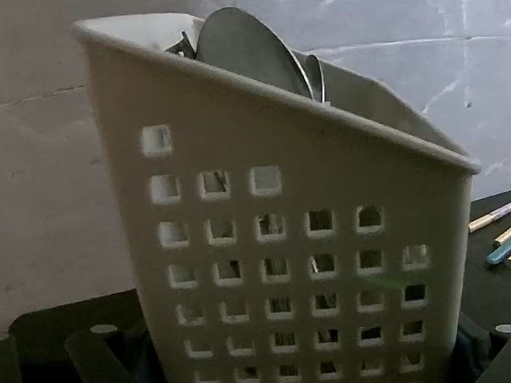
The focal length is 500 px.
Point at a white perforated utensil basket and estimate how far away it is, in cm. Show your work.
Location: (295, 235)
Endpoints: (123, 226), (466, 226)
Span in the image = 466 - 123 = 343 px
Actual span: about 6.3 cm
Depth = focal length * actual span / span in the image = 500 * 6.3 / 343 = 9.2 cm
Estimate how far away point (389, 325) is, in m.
0.096
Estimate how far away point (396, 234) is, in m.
0.088
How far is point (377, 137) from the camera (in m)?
0.082
